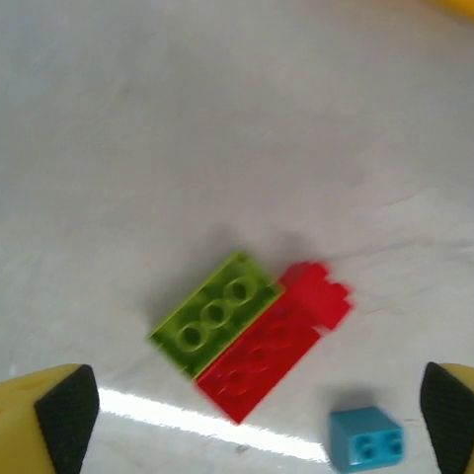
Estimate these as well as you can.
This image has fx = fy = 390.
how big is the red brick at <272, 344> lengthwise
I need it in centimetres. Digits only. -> 6
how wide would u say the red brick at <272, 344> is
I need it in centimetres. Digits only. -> 3
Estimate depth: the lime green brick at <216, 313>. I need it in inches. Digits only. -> 8
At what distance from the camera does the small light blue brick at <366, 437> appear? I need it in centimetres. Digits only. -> 20
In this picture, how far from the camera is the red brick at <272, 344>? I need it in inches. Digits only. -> 8
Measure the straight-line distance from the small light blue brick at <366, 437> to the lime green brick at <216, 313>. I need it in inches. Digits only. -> 4
